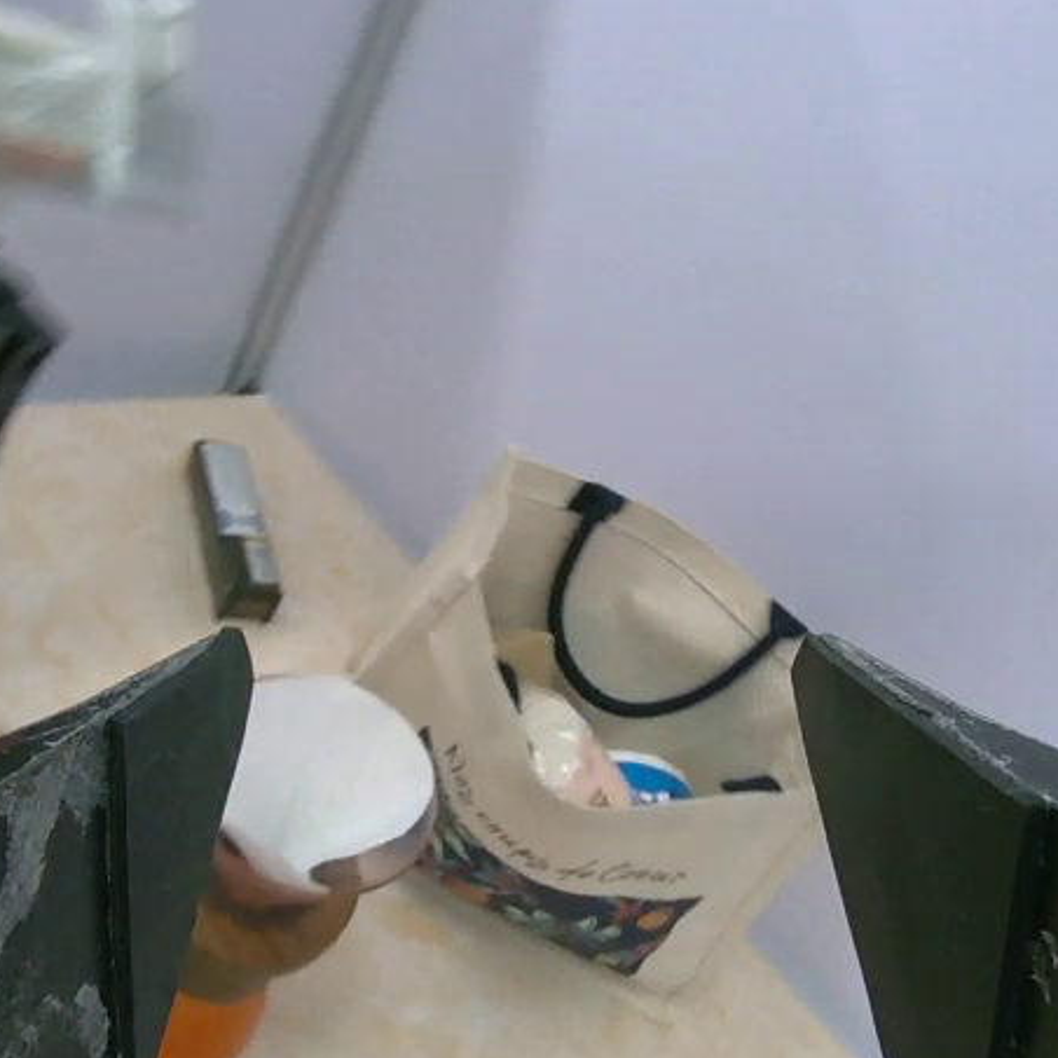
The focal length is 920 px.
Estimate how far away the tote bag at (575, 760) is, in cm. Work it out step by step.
Actual size ≈ 29.6 cm
Edges: (471, 902), (724, 560)
Size in pixels = √((724 − 471)² + (902 − 560)²) = 425 px
Depth = focal length × actual size ÷ size in pixels = 920 × 29.6 ÷ 425 = 64.1 cm
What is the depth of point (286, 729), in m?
0.404
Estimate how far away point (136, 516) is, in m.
0.771
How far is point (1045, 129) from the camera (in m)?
0.564
